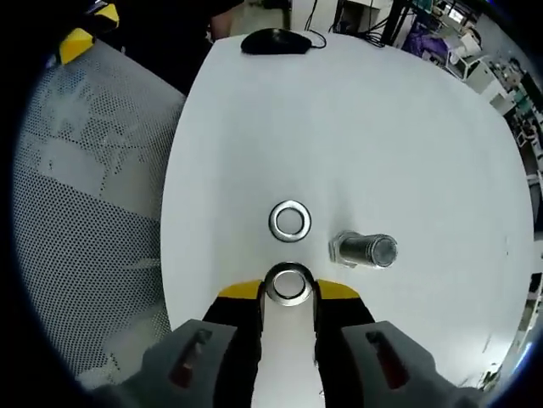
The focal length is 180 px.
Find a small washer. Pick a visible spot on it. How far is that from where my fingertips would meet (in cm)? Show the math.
Where the fingertips would meet: at (297, 276), depth ≈ 12.8 cm
Small washer: at (289, 204), depth ≈ 15.9 cm
Forward = object depth - fingertip depth = 15.9 - 12.8 = 3.1 cm
Right of the fingertips ≈ -0.5 cm
Down from the fingertips ≈ -5.4 cm
Straight-line distance = sqrt(forward^2 + right^2 + down^2) = sqrt(3.1^2 + (-0.5)^2 + (-5.4)^2) = 6.2 cm
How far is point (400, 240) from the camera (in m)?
0.15
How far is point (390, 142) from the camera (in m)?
0.17
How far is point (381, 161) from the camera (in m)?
0.17
